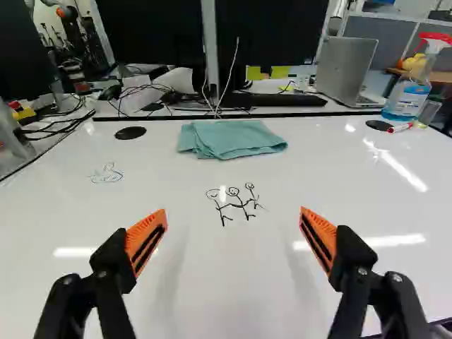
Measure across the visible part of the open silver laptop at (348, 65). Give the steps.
Real size ≈ 25.6 cm
Endpoints: (348, 37), (348, 106)
Size in the image = 106 - 37 = 69 px
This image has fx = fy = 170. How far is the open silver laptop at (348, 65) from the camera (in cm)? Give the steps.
Depth = focal length × real size / size in the image = 170 × 25.6 / 69 = 63.1 cm
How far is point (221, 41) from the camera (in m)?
0.592
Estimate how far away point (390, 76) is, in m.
2.026
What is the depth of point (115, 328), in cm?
7.7
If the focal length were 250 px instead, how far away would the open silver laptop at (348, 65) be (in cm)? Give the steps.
Depth = focal length × real size / size in the image = 250 × 25.6 / 69 = 92.8 cm
